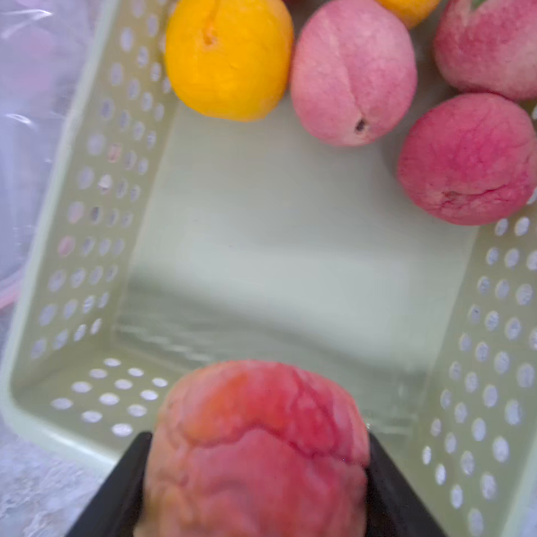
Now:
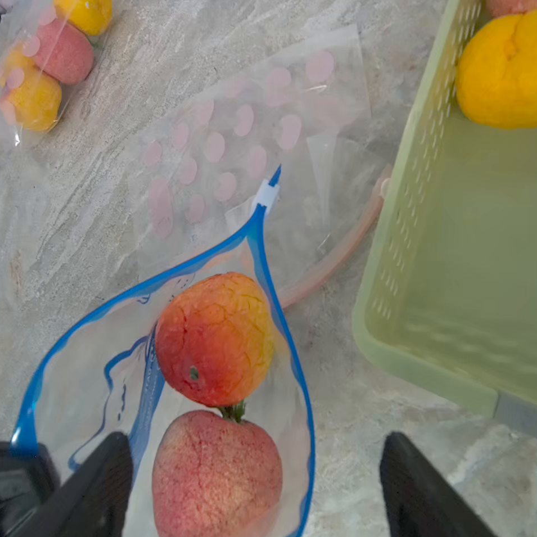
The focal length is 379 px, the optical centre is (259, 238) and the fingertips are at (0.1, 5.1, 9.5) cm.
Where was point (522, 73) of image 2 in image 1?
[216, 69]
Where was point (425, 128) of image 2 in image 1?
[105, 129]
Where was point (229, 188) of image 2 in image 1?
out of view
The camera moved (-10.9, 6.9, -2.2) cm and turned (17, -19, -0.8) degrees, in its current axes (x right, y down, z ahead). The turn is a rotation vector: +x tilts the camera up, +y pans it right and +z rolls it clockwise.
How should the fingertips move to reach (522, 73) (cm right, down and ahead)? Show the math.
Match in image 1: (216, 69)
Lens distortion: small
Without the rotation = (216, 69) rotated by (-17, 19, 0.8) degrees = (344, 191)
Shift in x = 344 − 522 = -178 px
Pixels from centre = 344 − 259 = 85 px
Depth = (focal length × move right − pixels from centre × move ahead) ÷ shift = (379 × (-10.9) − 85 × (-2.2)) ÷ (-178) = (-4131.1 − (-187)) ÷ (-178) = -3944.1 ÷ (-178) = 22.2 cm
Right of the camera ≈ 15.6 cm
Down from the camera ≈ -9.0 cm
Offset = (right, down, depth) − fingertips = (15.6, -9.0, 22.2) − (0.1, 5.1, 9.5) = (15.5, -14.1, 12.7) cm
Between the fingers? no
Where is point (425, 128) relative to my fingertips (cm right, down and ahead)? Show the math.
Match in image 1: (105, 129)
Lens distortion: small
Without the rotation = (105, 129) rotated by (-17, 19, 0.8) degrees = (243, 248)
Shift in x = 243 − 425 = -182 px
Pixels from centre = 243 − 259 = -16 px
Depth = (focal length × move right − pixels from centre × move ahead) ÷ shift = (379 × (-10.9) − (-16) × (-2.2)) ÷ (-182) = (-4131.1 − 35.2) ÷ (-182) = -4166.3 ÷ (-182) = 22.9 cm
Right of the camera ≈ 10.1 cm
Down from the camera ≈ -6.2 cm
Offset = (right, down, depth) − fingertips = (10.1, -6.2, 22.9) − (0.1, 5.1, 9.5) = (10.0, -11.3, 13.4) cm
Between the fingers? no
